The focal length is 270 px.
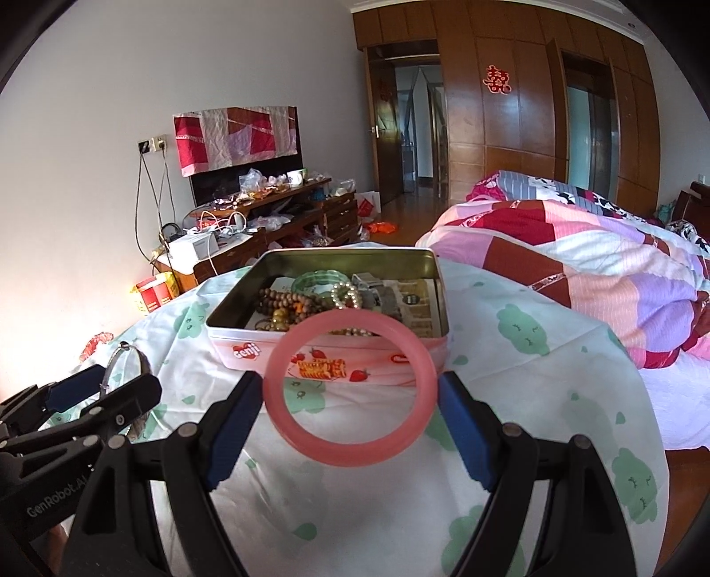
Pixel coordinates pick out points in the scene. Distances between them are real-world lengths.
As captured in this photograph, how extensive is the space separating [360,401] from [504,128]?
3.00m

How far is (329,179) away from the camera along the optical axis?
1.65 meters

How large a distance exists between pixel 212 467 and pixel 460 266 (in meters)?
0.34

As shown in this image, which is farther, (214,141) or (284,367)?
(214,141)

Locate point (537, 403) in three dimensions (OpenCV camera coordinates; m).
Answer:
(0.139, 0.073, 0.152)

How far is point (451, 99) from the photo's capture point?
2.10 m

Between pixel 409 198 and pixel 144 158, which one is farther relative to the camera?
pixel 409 198

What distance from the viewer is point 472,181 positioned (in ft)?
8.18

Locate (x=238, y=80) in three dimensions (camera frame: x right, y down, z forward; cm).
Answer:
(-72.0, -147.9, 125.0)

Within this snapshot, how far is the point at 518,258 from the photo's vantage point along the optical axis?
16.83 inches

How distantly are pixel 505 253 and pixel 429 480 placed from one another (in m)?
0.45

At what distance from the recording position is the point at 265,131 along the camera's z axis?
141.4 cm

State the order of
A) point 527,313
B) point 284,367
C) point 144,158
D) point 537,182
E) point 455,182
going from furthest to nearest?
point 455,182 > point 537,182 > point 144,158 > point 527,313 > point 284,367

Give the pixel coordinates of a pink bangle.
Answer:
(284, 426)

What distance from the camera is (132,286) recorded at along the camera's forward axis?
1107mm

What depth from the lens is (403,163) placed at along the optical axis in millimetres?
3460

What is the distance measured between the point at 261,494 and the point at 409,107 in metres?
4.36

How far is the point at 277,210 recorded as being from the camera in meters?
1.60
